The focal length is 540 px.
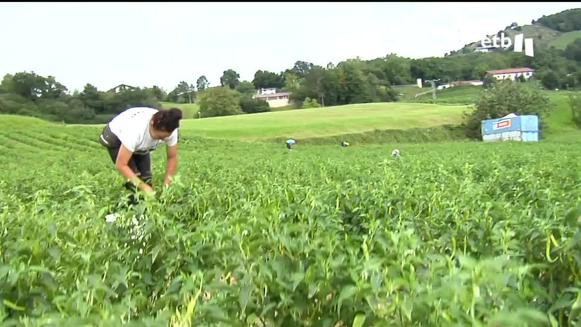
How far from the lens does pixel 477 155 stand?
1582 cm

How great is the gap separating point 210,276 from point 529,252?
1498 millimetres

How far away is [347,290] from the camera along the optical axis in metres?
1.86

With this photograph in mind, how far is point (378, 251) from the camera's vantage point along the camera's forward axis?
8.15 feet

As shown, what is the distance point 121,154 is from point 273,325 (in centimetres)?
331

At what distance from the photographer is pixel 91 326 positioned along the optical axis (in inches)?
64.9

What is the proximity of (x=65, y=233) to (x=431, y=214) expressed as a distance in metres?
2.35

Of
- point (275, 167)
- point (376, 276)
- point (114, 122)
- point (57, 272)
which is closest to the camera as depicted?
point (376, 276)

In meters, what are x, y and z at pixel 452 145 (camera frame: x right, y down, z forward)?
(9.07, -1.03, 30.41)

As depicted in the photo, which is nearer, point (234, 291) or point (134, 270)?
point (234, 291)

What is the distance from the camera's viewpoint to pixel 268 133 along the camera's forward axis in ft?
126

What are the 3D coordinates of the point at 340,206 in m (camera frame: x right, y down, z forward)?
(0.38, 0.33, 4.17)

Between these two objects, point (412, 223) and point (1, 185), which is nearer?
point (412, 223)

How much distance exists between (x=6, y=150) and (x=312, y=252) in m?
23.4

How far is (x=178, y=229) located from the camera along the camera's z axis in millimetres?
2910

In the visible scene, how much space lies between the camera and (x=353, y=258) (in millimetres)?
2170

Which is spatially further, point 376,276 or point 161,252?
point 161,252

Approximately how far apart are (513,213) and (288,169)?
594 centimetres

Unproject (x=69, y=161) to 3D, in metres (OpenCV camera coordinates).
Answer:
(-6.78, -0.07, 16.72)

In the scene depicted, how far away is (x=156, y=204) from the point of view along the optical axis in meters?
3.17

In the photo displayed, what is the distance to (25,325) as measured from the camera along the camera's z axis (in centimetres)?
179

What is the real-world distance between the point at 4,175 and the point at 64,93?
55.2 m

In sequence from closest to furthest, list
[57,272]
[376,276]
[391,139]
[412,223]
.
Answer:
[376,276]
[57,272]
[412,223]
[391,139]
